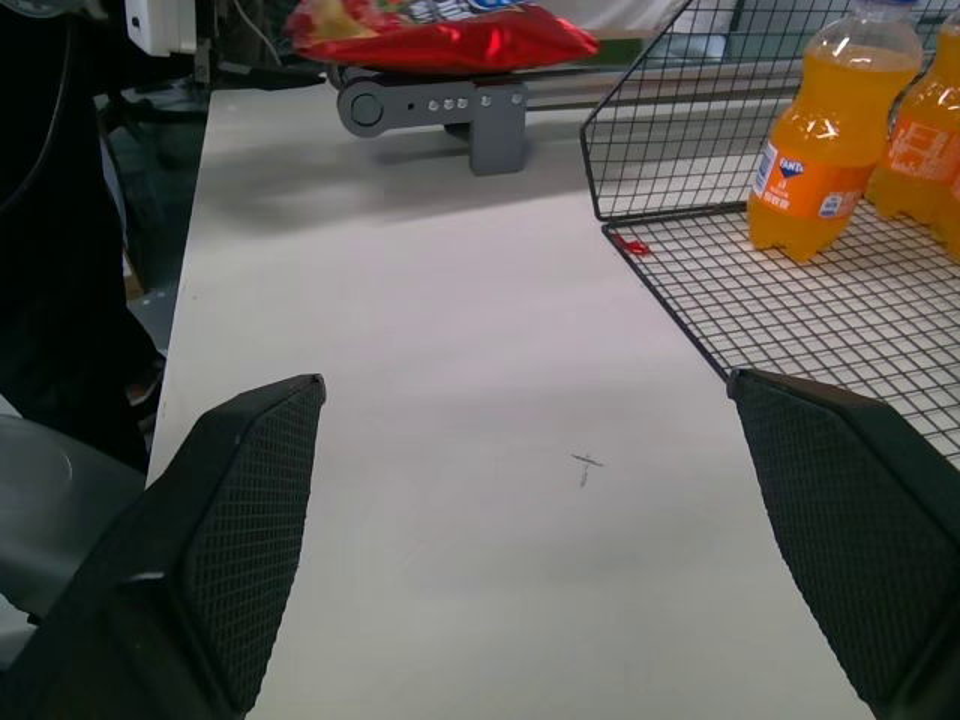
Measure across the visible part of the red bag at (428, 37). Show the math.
Physical size: about 21.5 cm
Edges: (291, 35), (596, 41)
Size in pixels = sqrt((596 - 291)^2 + (41 - 35)^2) = 305 px
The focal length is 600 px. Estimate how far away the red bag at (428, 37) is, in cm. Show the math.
Depth = focal length * physical size / size in pixels = 600 * 21.5 / 305 = 42.3 cm
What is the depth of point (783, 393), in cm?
8.8
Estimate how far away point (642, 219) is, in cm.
42.6
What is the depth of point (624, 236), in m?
0.407
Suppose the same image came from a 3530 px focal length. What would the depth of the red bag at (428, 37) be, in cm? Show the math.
Depth = focal length * physical size / size in pixels = 3530 * 21.5 / 305 = 248.8 cm
